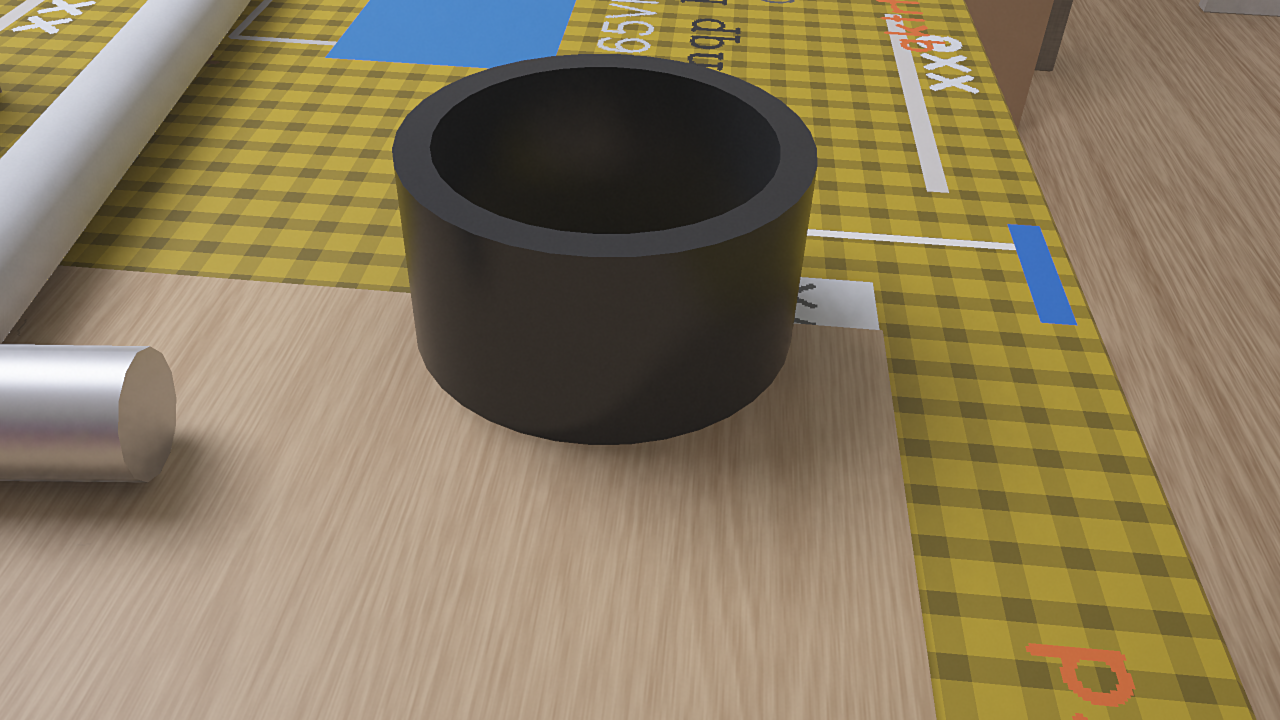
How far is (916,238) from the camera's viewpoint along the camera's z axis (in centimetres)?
29.5

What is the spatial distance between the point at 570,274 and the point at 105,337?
0.124 metres

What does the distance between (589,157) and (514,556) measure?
0.117 metres

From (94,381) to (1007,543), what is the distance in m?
0.178

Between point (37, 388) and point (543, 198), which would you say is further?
point (543, 198)

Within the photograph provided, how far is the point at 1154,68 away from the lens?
2.330 m

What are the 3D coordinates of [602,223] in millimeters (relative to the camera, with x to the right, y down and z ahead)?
(-10, -37, 289)

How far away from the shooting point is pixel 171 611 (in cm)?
19.0

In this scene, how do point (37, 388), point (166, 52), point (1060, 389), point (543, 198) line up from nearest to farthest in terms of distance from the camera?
point (37, 388), point (1060, 389), point (543, 198), point (166, 52)

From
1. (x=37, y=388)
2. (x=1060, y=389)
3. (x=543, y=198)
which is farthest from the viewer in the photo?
(x=543, y=198)

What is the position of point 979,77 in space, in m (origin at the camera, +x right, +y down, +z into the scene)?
(0.121, -0.101, 0.379)

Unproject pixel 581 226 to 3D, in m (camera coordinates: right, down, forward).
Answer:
(-0.016, -0.036, 0.289)

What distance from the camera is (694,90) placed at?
10.15 inches

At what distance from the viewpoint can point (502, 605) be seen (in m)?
0.193

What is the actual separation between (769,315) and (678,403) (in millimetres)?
27

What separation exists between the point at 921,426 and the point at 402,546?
114mm

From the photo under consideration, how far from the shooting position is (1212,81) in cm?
228.6

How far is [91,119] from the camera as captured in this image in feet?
0.930

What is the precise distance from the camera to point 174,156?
319 millimetres

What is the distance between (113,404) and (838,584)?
139 mm

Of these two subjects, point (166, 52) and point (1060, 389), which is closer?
point (1060, 389)

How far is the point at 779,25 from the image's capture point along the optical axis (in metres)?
0.411
